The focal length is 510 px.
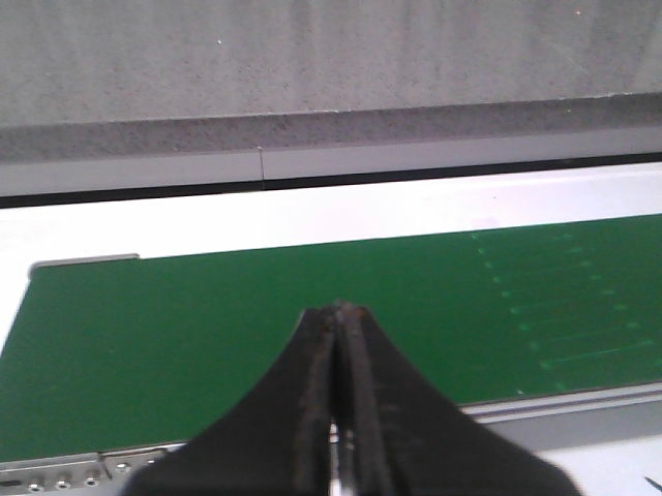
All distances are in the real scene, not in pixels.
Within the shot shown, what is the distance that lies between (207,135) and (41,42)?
11.60 inches

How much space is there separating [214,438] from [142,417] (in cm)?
25.6

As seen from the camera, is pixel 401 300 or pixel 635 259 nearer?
pixel 401 300

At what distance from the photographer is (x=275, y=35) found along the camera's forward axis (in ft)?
2.18

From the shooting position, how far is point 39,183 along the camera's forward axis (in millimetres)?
533

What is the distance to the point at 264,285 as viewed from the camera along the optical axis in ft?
1.21

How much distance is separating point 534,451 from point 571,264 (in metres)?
0.14

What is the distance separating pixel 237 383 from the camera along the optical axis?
0.31m

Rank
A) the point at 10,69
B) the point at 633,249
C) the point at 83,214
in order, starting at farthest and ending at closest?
1. the point at 10,69
2. the point at 83,214
3. the point at 633,249

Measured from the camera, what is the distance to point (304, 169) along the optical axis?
0.57 m

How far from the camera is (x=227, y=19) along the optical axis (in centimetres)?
70.9

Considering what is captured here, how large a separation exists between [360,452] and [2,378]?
318mm

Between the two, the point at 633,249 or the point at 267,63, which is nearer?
the point at 633,249

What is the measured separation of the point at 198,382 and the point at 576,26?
0.69 meters

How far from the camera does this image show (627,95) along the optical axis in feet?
1.81

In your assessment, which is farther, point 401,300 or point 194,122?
point 194,122

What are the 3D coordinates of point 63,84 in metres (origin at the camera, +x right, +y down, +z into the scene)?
(-0.286, -0.150, 0.546)

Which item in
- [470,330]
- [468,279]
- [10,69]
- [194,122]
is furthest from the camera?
[10,69]

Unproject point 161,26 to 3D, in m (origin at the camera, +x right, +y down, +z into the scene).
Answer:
(-0.228, -0.266, 0.684)

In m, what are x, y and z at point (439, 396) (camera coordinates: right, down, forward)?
(0.017, 0.026, 0.079)

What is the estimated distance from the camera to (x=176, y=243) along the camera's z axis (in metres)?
0.50

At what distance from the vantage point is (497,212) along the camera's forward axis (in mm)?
544

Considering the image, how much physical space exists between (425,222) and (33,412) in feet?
1.23
